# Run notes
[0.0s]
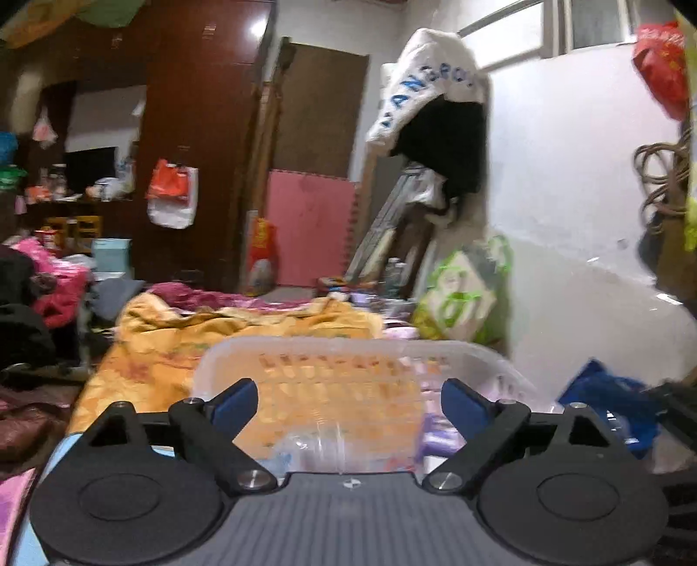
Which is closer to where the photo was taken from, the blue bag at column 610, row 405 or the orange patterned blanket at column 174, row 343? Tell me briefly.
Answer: The nearer one is the blue bag.
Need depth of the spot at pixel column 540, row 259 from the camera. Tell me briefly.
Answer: 32.9 inches from the camera.
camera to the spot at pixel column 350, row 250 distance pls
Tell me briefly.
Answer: I'd estimate 102.9 inches.
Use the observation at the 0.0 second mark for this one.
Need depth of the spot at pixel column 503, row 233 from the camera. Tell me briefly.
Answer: It's 39.8 inches away.
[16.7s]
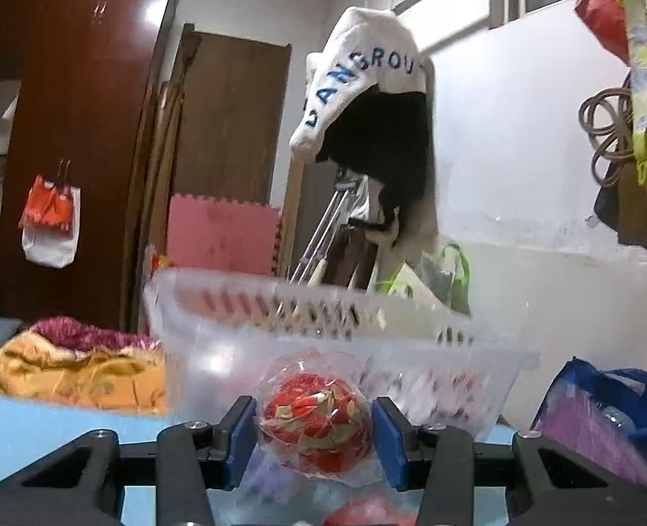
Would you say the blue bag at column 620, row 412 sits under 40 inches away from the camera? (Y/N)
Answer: Y
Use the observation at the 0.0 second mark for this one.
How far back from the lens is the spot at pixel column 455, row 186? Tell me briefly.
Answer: That's 44.4 inches.
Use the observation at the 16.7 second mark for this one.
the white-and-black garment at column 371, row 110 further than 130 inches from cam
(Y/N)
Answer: N
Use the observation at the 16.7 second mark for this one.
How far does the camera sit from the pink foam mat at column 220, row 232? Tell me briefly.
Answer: That's 106.5 inches.
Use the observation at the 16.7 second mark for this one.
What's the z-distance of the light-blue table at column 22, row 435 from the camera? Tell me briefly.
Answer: That's 9.5 inches.
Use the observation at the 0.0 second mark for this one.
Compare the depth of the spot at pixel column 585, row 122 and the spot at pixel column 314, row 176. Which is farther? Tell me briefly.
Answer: Farther: the spot at pixel column 314, row 176
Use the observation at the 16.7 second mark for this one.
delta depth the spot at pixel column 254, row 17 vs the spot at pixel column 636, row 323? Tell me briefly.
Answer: 81.0 inches behind.
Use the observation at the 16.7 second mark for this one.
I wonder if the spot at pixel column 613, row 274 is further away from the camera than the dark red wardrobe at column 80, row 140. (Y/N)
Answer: N
